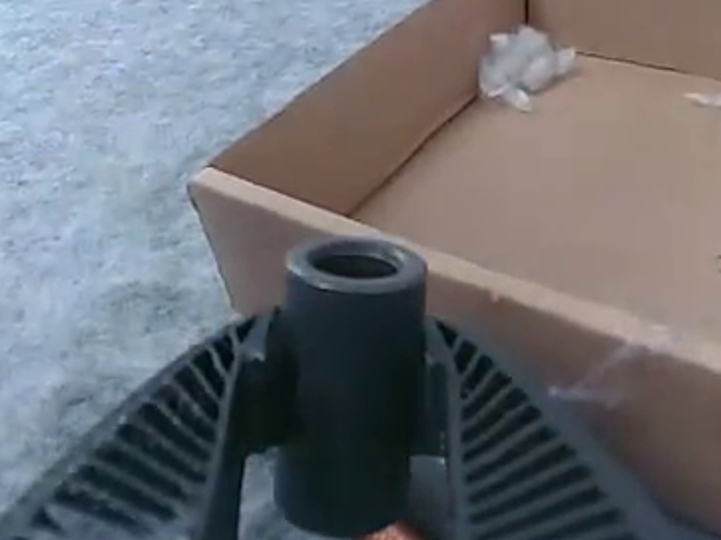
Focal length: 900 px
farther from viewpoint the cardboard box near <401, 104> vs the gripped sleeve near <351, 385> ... cardboard box
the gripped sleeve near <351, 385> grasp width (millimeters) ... 17
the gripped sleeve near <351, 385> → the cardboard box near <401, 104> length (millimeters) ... 146
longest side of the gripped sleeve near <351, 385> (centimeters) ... 3.9
